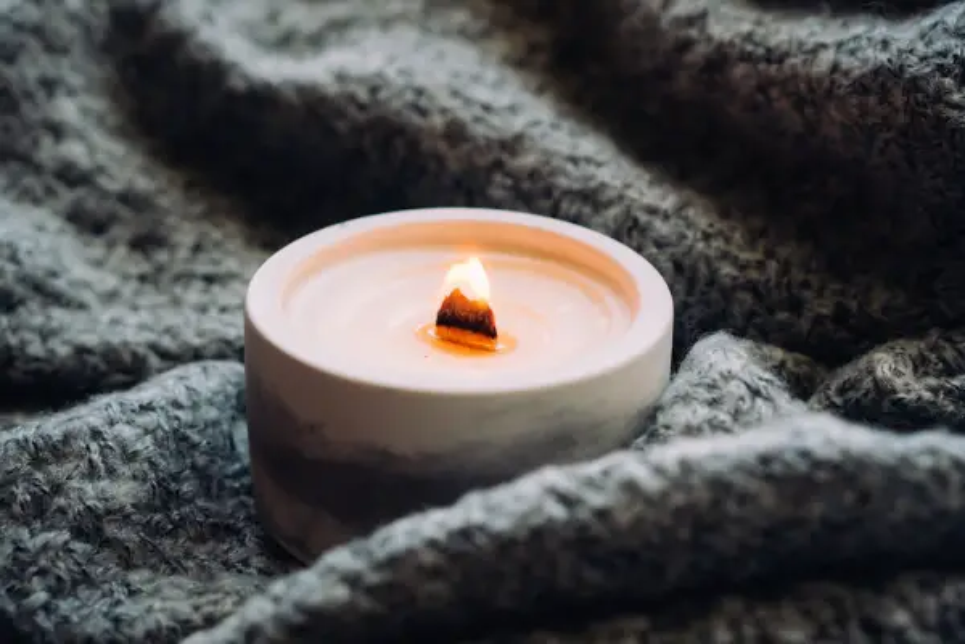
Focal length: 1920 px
**Which lies at the greater depth: the point at (188,456) or the point at (484,511)?**
point at (188,456)

**Taking depth into account, what's the distance between the burning wick near (467,308) and the round candle container near (431,392)? Use inches. Digits only.**
1.7

**how far apart the point at (484,511) and the point at (137,366)
Use inches. Digits only.**
6.3

**Estimate the camera's range to the burning wick near (467,308). Use inches. Digits only.**
17.2

**Work out how far the round candle container near (431,392) is from the camera's viewpoint. Use inches. Digits only.**
15.7

**How far from the camera would you say the point at (137,366) is? Use inches. Digits only.**
20.0

